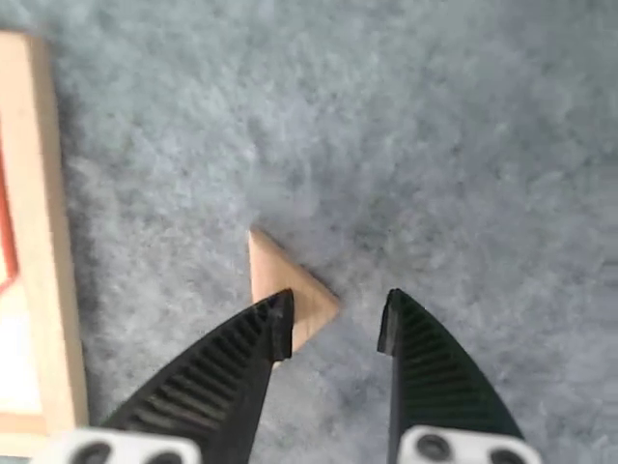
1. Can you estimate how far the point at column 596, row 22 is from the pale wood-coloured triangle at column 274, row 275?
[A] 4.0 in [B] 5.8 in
A
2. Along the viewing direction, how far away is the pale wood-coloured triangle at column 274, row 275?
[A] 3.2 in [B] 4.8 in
B
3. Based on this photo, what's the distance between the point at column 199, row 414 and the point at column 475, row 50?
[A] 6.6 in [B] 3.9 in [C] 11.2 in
B
